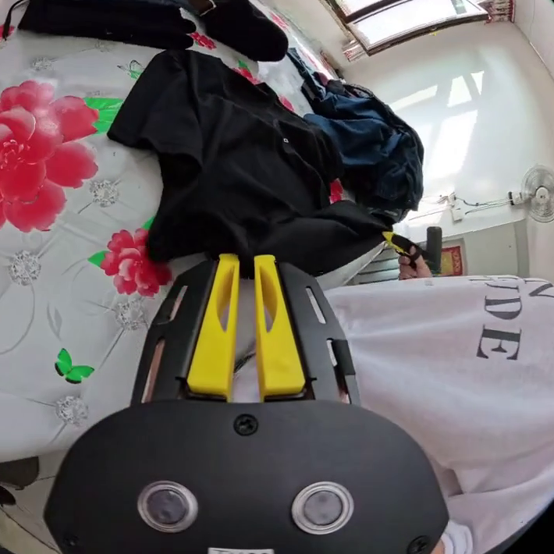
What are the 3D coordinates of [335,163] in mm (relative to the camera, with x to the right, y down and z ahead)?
(198, -363, 644)

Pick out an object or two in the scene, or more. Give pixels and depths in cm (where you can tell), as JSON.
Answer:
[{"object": "bed", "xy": [30, 334]}, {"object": "black short sleeve", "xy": [240, 162], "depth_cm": 40.4}]

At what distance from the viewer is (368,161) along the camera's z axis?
80.5 centimetres

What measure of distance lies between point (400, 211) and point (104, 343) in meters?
1.331

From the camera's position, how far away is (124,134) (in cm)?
21.3

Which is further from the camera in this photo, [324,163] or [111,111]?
[324,163]

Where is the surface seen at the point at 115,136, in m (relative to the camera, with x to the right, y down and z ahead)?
(-0.215, -0.188, 0.204)

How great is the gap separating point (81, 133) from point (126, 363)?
30.0cm

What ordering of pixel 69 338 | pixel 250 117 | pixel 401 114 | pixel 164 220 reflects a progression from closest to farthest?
pixel 69 338 → pixel 164 220 → pixel 250 117 → pixel 401 114

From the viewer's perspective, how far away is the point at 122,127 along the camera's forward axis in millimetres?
208

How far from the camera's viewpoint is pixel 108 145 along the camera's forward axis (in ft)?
0.664

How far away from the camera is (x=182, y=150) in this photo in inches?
10.26

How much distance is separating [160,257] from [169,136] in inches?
7.14

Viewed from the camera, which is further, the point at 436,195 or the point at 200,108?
the point at 436,195

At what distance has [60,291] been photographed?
0.522ft

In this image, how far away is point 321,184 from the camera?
611 millimetres

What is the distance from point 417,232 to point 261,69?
2.562m

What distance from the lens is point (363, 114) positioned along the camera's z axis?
0.850 metres
